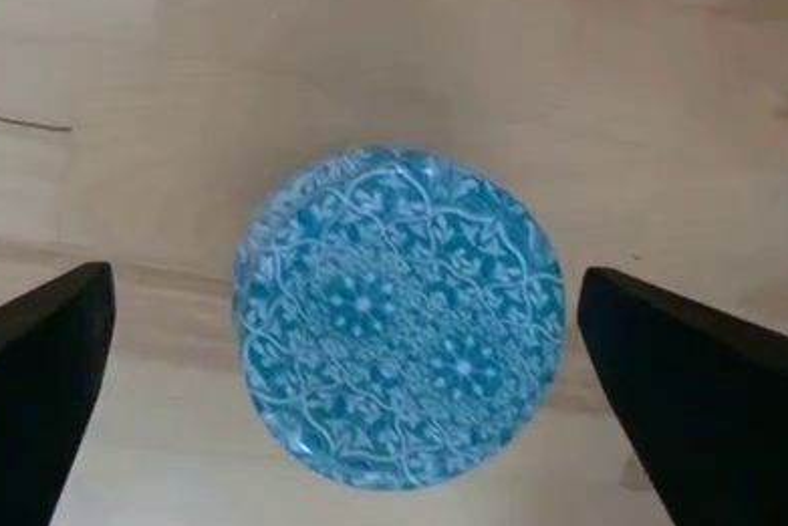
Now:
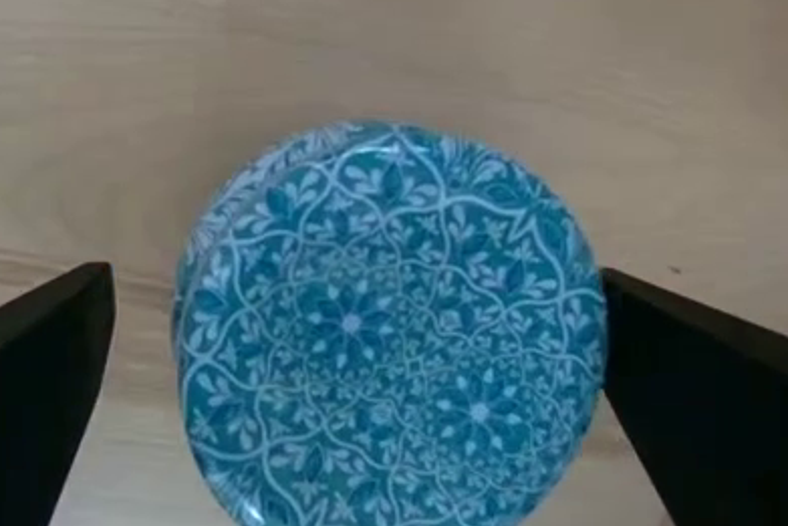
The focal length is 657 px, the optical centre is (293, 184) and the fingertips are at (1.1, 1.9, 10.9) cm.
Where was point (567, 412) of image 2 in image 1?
[532, 366]
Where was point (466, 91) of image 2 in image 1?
[456, 113]
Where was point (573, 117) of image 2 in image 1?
[545, 132]
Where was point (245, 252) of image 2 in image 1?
[283, 255]
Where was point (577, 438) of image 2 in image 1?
[542, 386]
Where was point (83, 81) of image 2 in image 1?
[146, 117]
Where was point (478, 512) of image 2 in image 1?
[465, 441]
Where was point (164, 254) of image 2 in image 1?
[211, 250]
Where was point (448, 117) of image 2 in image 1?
[443, 135]
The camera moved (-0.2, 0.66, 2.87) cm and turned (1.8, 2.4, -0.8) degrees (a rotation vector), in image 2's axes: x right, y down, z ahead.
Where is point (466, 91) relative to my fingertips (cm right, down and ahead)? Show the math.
Same point in image 1: (456, 113)
Lens distortion: small
Without the rotation = (456, 113) rotated by (-1.8, -2.4, 0.8) degrees = (427, 136)
Disparity in y = 136 − 91 = 45 px
Pixels from centre = 136 − 184 = -48 px
Depth = (focal length × move down − pixels from centre × move ahead) ÷ disparity = (657 × 0.66 − (-48) × 2.87) ÷ 45 = (433.62 − (-137.76)) ÷ 45 = 571.38 ÷ 45 = 12.7 cm
Right of the camera = (x − centre x) × depth ÷ focal length = (466 − 293) × 12.7 ÷ 657 = 3.3 cm
Down from the camera = (y − centre y) × depth ÷ focal length = (91 − 184) × 12.7 ÷ 657 = -1.8 cm
Offset = (right, down, depth) − fingertips = (3.3, -1.8, 12.7) − (1.1, 1.9, 10.9) = (2.2, -3.7, 1.8) cm
Would the fingertips close on that exact spot? no
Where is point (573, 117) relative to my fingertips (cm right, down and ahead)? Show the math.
Same point in image 1: (545, 132)
Lens distortion: small
Without the rotation = (545, 132) rotated by (-1.8, -2.4, 0.8) degrees = (514, 157)
Disparity in x = 514 − 573 = -59 px
Pixels from centre = 514 − 293 = 221 px
Depth = (focal length × move right − pixels from centre × move ahead) ÷ disparity = (657 × (-0.2) − 221 × 2.87) ÷ (-59) = (-131.4 − 634.27) ÷ (-59) = -765.67 ÷ (-59) = 13.0 cm
Right of the camera = (x − centre x) × depth ÷ focal length = (573 − 293) × 13.0 ÷ 657 = 5.5 cm
Down from the camera = (y − centre y) × depth ÷ focal length = (117 − 184) × 13.0 ÷ 657 = -1.3 cm
Offset = (right, down, depth) − fingertips = (5.5, -1.3, 13.0) − (1.1, 1.9, 10.9) = (4.4, -3.2, 2.1) cm
Would the fingertips close on that exact spot? no
